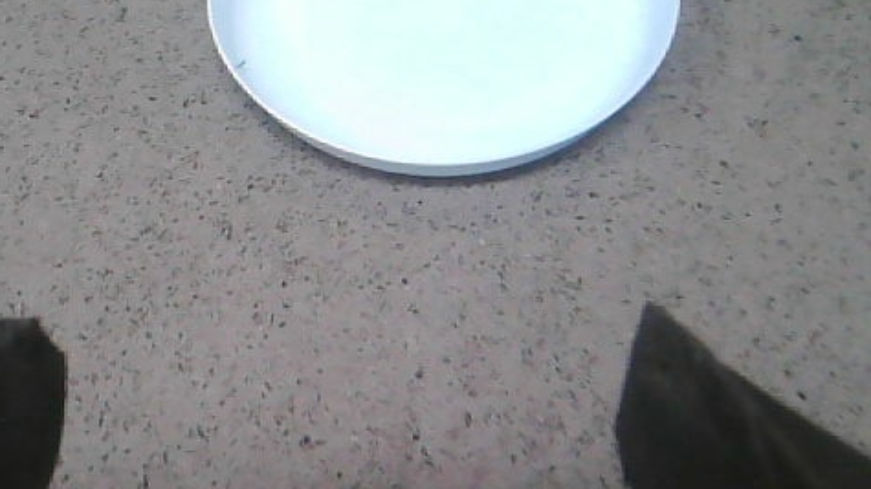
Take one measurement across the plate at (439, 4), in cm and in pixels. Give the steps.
Actual span ≈ 18.0 cm
Opposite edges: (208, 5), (677, 5)
Span in pixels = 677 − 208 = 469 px
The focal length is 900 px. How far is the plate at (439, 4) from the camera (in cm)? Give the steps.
Depth = focal length × actual span / span in pixels = 900 × 18.0 / 469 = 34.5 cm
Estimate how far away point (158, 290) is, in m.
0.305
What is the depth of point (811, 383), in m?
0.273
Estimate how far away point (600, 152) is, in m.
0.328
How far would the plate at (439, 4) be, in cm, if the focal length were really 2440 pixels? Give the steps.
Depth = focal length × actual span / span in pixels = 2440 × 18.0 / 469 = 93.6 cm
